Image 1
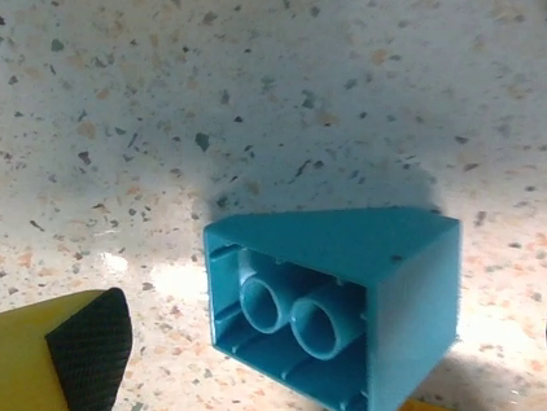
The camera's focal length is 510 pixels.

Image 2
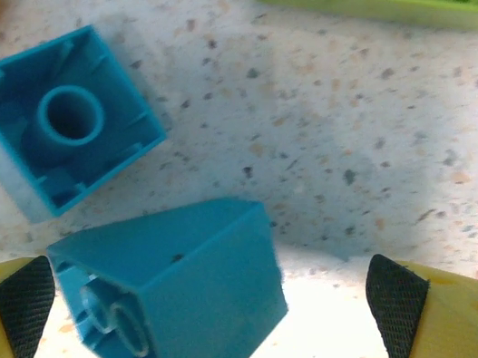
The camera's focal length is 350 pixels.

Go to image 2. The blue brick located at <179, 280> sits 2.7 in from the camera.
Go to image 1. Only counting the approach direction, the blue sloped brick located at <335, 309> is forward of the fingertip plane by 0.3 in.
